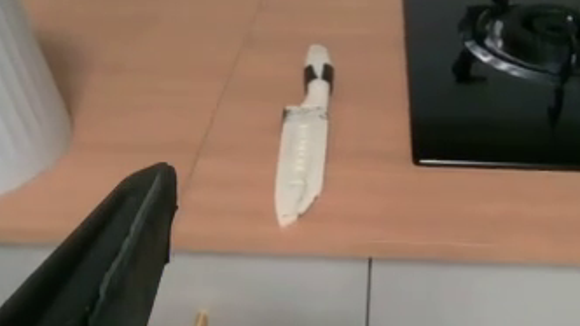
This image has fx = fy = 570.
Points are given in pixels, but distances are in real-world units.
[INFO] the point at (385,171) → the point at (428,61) length: 19.1 cm.
[INFO] the point at (360,75) depth from viewpoint: 60.7 cm.
[INFO] distance the point at (341,314) to the point at (296,225): 13.0 cm.
[INFO] the point at (296,225) distance from viewpoint: 45.6 cm.
